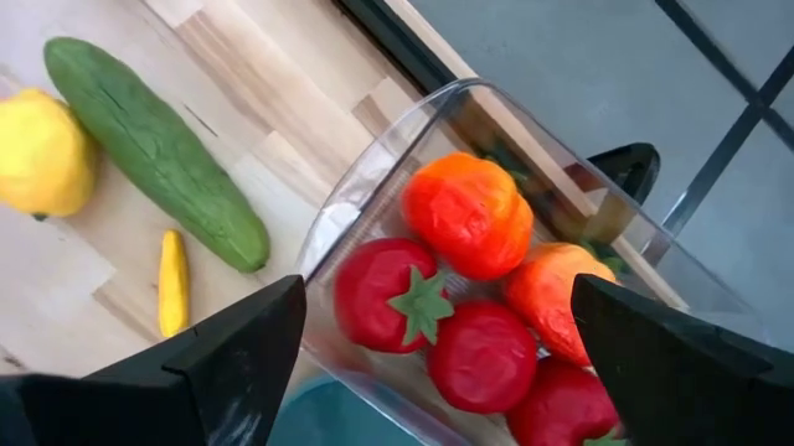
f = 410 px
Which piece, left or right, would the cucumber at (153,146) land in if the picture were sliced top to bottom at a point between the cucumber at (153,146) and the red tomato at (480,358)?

left

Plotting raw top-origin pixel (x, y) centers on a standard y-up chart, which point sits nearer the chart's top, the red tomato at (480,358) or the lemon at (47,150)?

the red tomato

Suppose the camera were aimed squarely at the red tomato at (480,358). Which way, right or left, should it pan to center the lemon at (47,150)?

left

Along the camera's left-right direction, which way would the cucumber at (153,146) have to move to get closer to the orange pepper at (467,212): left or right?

right

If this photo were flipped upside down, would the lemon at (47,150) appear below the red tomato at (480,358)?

yes

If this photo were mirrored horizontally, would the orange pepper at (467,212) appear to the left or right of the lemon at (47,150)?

left

